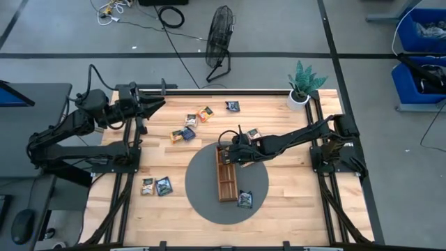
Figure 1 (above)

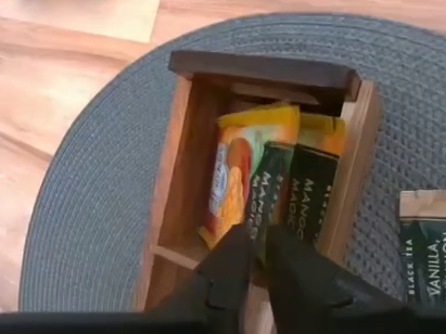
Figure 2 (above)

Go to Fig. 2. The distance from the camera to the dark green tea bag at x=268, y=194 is 11.9 centimetres.
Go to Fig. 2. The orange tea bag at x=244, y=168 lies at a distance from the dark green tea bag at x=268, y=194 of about 1.7 centimetres.
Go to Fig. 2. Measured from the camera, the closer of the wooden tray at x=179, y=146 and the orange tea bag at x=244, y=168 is the orange tea bag.
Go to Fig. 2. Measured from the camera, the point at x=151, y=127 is 21.9 centimetres away.
